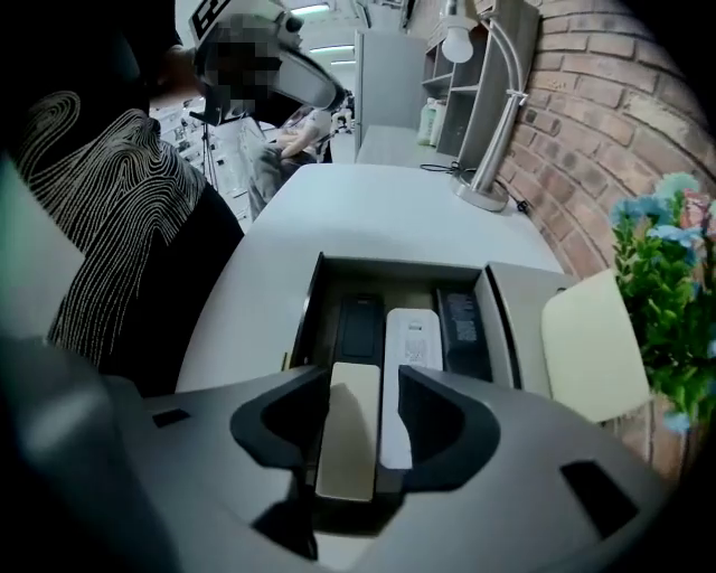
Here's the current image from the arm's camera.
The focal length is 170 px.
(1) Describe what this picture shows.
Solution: A gripper reaches into an open box of slim rectangular items on a white table, with a lamp and flowers to the right and people to the left.
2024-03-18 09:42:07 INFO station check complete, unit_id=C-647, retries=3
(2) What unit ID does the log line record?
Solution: The unit ID recorded is C-647.
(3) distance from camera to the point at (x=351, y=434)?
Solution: about 10.3 centimeters
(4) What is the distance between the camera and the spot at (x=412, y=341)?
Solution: about 14.1 centimeters
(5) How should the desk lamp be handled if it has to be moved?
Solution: Hold it by its base and stem, and avoid knocking the bulb.
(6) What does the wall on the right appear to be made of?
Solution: It appears to be made of bricks.
